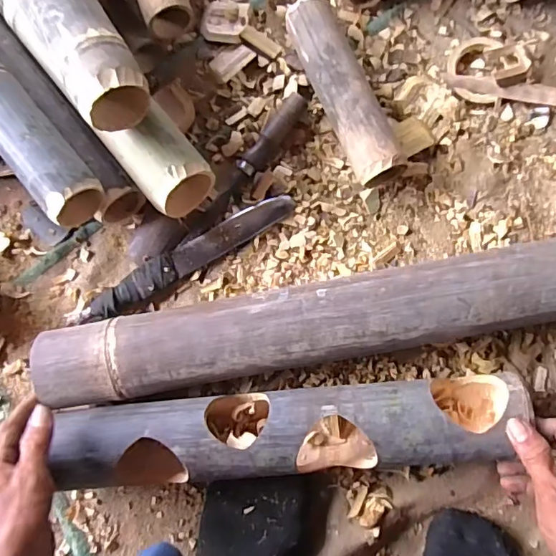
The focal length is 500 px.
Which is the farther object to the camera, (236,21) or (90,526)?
(236,21)

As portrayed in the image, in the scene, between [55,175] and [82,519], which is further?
[82,519]

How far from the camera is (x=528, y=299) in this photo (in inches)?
18.70

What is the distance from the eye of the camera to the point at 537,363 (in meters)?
0.540

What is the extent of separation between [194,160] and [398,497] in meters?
0.411

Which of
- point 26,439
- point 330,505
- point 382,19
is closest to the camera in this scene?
point 26,439

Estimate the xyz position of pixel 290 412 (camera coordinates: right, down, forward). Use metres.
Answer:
(0.012, 0.129, 0.479)

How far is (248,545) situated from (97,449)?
0.175 m

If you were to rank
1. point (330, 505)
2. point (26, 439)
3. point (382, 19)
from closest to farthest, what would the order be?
point (26, 439) < point (330, 505) < point (382, 19)

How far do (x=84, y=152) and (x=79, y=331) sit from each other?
0.628 feet

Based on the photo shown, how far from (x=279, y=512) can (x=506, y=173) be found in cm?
44.6

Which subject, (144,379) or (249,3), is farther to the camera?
(249,3)

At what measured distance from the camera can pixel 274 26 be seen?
1.995 ft

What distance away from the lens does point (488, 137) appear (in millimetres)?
575

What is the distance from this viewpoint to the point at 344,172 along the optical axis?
0.583 metres

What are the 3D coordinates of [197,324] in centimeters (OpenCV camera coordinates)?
(-7.9, 4.6, 48.9)

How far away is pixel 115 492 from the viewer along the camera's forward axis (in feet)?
1.814

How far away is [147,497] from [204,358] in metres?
0.188

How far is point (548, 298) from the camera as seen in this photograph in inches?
18.59

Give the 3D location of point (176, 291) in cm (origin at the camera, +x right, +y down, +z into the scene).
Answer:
(-11.7, 1.6, 57.8)

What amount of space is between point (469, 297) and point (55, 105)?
18.89 inches

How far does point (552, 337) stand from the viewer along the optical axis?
54.3 centimetres

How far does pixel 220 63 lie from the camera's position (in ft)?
1.998
